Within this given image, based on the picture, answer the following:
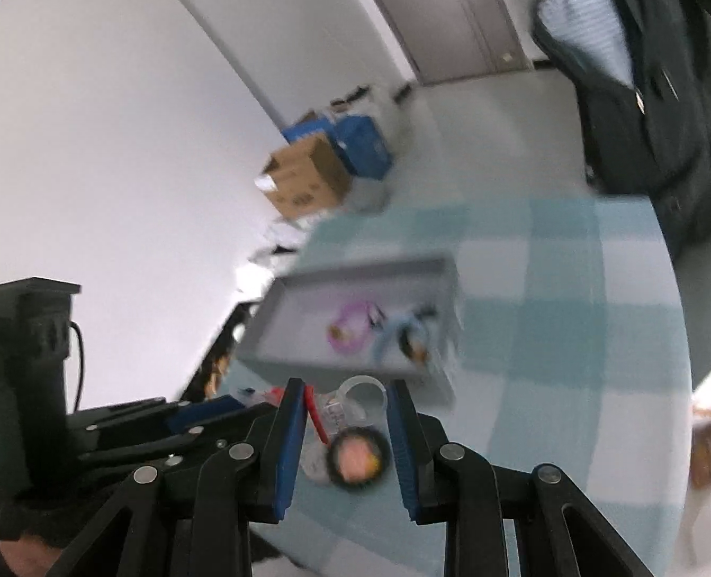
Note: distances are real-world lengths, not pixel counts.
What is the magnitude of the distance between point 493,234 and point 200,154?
3.381ft

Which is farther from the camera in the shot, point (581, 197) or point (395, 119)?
point (395, 119)

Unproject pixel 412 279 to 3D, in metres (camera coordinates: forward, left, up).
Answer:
(0.264, -0.046, 0.007)

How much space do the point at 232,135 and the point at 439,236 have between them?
103.6cm

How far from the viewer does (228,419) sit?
14.3cm

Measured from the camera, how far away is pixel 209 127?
3.217 feet

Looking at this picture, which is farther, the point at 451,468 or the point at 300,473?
the point at 300,473

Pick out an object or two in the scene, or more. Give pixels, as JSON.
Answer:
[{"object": "tray", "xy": [286, 359]}, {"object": "clear ring", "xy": [362, 395]}]

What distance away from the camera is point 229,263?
3.652ft

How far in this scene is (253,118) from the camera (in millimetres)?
1116

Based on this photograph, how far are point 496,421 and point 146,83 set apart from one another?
1236 millimetres

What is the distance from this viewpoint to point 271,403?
16.5cm

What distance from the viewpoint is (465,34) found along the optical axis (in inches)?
63.73

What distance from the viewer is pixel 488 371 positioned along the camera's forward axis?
0.720 feet

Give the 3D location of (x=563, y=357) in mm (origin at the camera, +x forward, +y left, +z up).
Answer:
(194, -148, -47)

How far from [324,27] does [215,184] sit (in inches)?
47.09

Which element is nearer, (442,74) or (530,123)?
(530,123)

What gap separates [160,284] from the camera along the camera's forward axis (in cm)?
91.1
